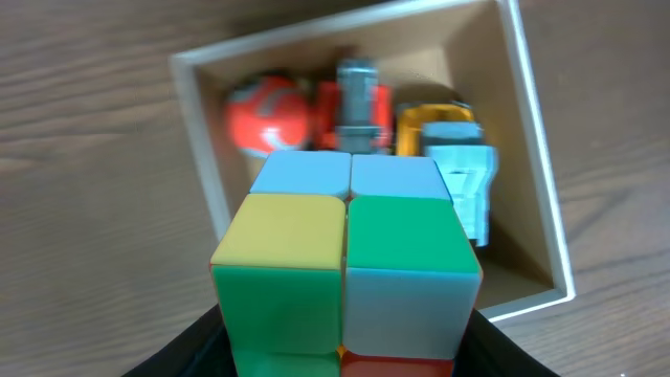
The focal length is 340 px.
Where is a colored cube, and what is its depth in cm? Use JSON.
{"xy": [412, 265], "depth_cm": 6.1}
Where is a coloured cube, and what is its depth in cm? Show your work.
Pixel: (298, 172)
Opposite edges: (261, 170), (349, 175)
Apparent span = √((349 − 261)² + (175 − 170)²) = 88 px
Actual span ≈ 2.3 cm
Distance from the camera = focal length × actual span ÷ apparent span = 340 × 2.3 ÷ 88 = 8.9 cm
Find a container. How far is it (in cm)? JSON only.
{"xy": [445, 43], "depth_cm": 27.5}
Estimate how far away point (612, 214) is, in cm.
30.2
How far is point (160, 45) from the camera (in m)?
0.27
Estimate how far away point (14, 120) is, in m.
0.27
